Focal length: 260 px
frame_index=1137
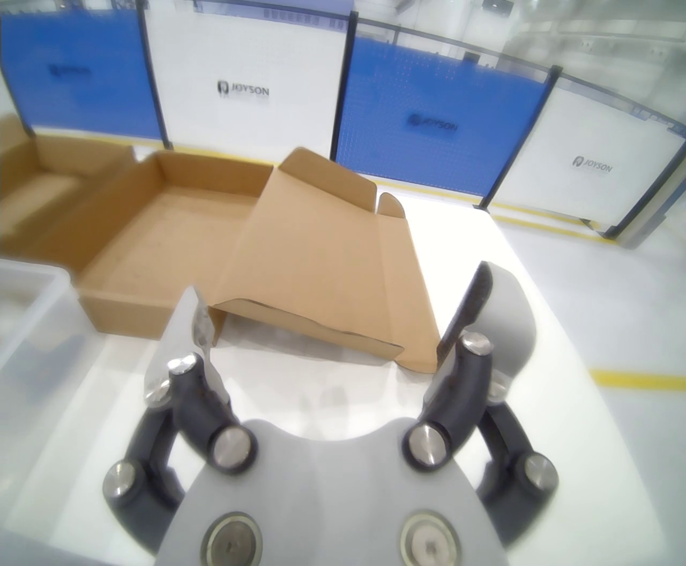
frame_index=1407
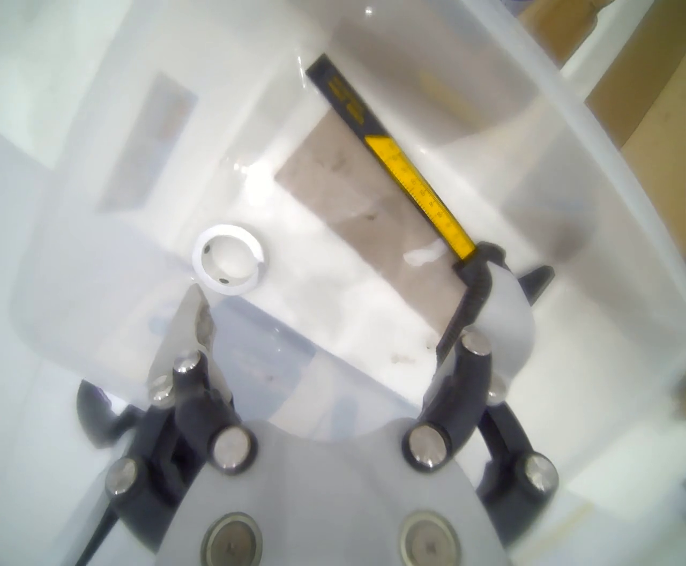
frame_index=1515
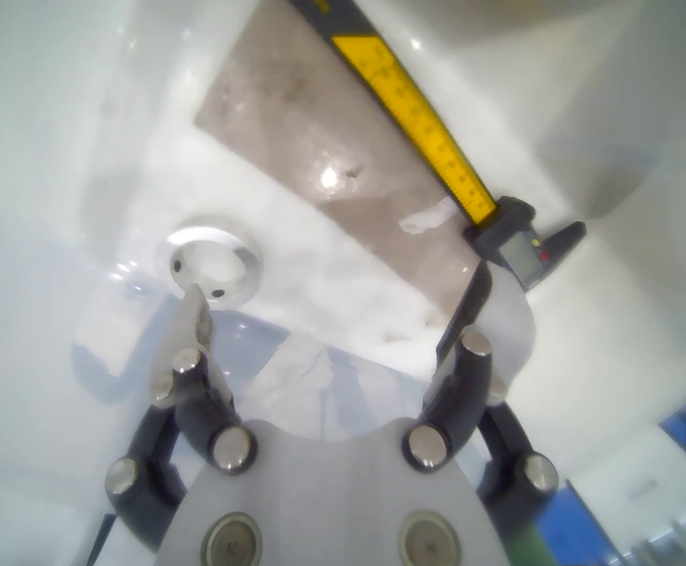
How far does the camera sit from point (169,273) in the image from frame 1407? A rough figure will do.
0.2 m
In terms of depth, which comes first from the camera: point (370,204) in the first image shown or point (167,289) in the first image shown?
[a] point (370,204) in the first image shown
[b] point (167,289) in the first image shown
[b] point (167,289) in the first image shown
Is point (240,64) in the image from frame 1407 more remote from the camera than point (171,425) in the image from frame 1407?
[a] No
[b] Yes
[b] Yes
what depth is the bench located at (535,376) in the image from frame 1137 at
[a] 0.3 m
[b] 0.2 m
[a] 0.3 m
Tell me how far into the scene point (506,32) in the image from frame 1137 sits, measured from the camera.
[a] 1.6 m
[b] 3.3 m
[a] 1.6 m
